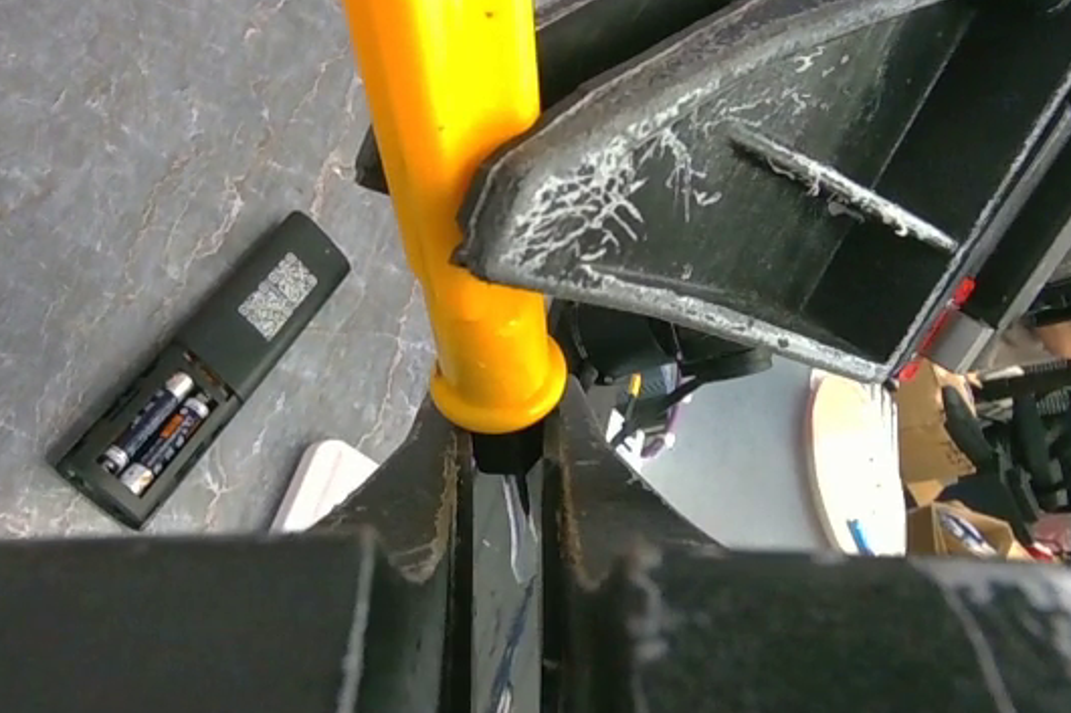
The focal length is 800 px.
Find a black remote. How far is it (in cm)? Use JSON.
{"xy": [279, 289], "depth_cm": 34.6}
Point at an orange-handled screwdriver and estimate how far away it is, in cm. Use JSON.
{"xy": [437, 47], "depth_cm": 6.7}
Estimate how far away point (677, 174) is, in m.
0.09
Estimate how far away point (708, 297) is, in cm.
10.4
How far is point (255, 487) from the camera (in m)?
0.33
